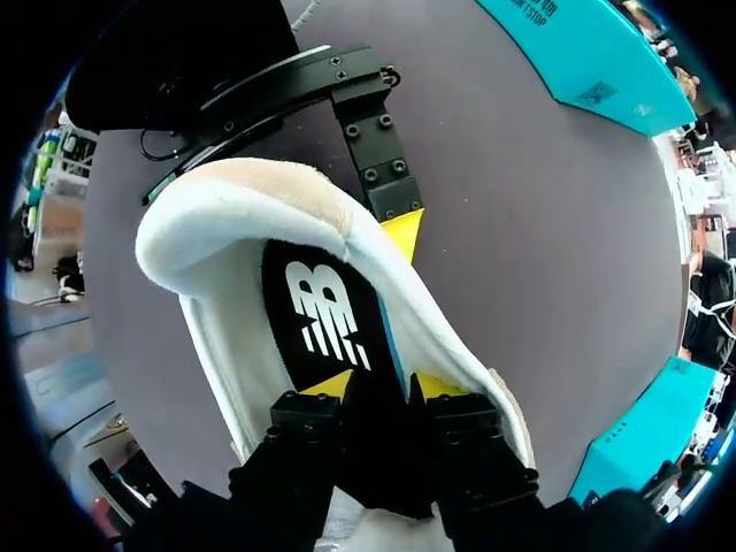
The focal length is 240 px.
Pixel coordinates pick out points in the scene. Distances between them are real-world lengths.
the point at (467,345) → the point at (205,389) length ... 216 millimeters
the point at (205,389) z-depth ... 150 millimeters
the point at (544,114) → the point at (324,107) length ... 196 millimeters
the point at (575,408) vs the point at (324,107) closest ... the point at (324,107)
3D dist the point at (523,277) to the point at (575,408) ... 169 millimeters
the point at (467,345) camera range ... 157 millimeters
